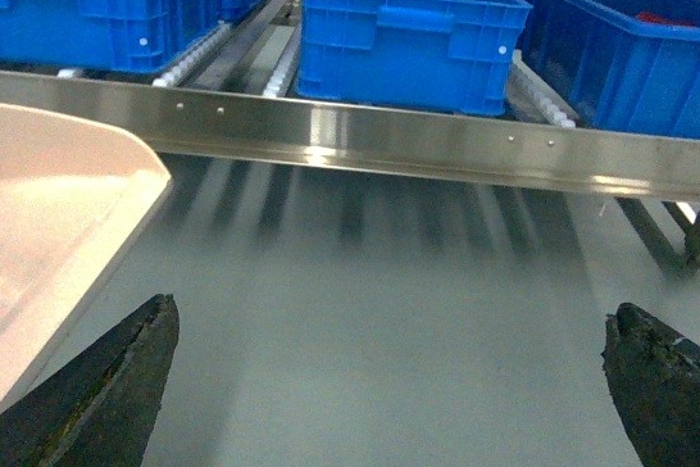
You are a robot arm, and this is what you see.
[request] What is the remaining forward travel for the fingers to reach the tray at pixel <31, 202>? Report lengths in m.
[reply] Approx. 0.167 meters
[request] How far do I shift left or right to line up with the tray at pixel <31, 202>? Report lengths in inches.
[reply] 7.3 inches left
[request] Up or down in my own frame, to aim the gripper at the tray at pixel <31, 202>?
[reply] Down
